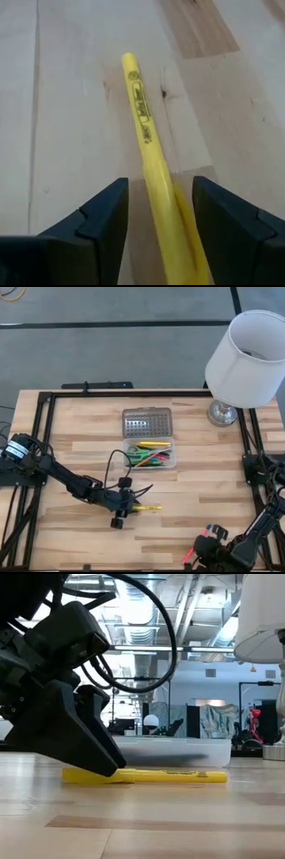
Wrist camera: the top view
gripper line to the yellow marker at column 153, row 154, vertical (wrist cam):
up 0.9 cm
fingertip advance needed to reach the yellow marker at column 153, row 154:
1.7 cm
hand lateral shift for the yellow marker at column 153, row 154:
left 0.3 cm
